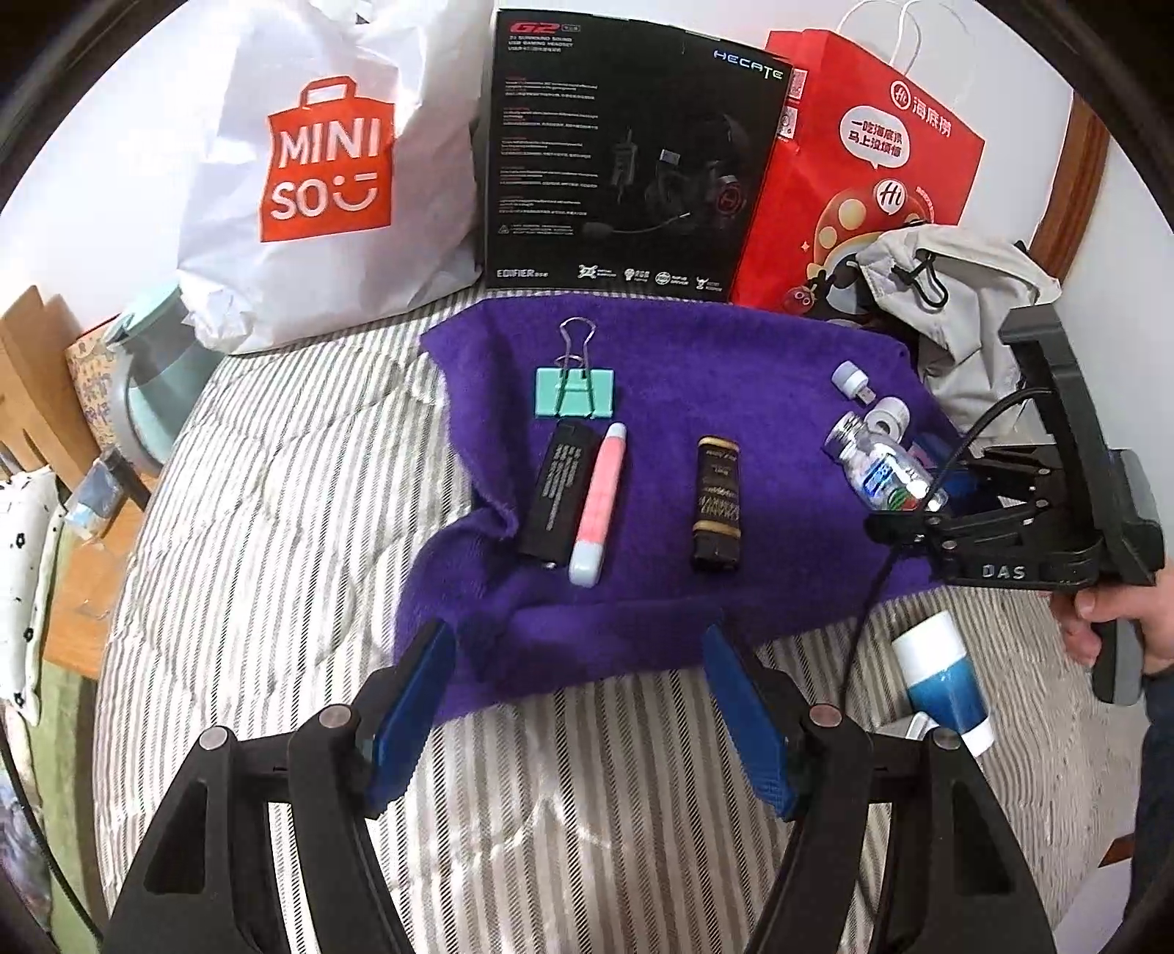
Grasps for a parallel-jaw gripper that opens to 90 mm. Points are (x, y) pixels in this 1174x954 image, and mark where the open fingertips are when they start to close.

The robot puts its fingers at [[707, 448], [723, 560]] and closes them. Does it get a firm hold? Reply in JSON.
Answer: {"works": false, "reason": "too_narrow"}

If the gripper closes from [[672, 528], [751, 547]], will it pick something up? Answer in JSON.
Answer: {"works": true}

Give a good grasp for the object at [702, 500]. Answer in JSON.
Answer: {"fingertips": [[671, 492], [754, 510]]}

